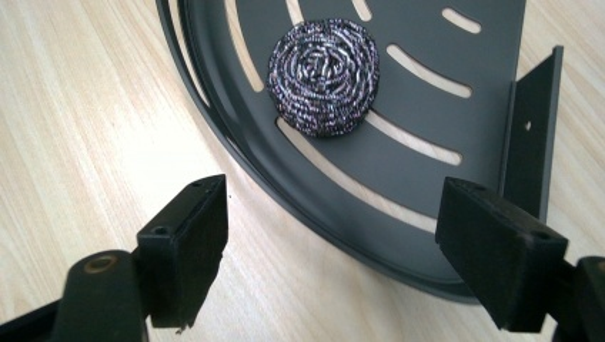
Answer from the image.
Input: From the camera, how far is the surface at [126, 262] (m)? A rough figure will do.
Output: 0.06
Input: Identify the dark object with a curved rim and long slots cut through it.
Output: It is a slotted tray or corner shelf.
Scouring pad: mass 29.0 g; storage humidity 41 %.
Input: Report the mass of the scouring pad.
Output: 29.0 g
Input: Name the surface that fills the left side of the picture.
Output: It is a light surface with a wood-grain look.
Input: The tray at [428, 113] to the scrubber at [324, 76], how far (m)? A rough figure will do.
Output: 0.07
Input: Please report the distance between the lens and the surface at [547, 230]. Give it in m. A rough figure will do.
Output: 0.06
Input: For the scrubber at [324, 76] and the tray at [428, 113], whose distance to the camera is larger?
Output: tray
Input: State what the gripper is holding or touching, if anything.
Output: The gripper does not appear to be holding anything; its jaws are open.
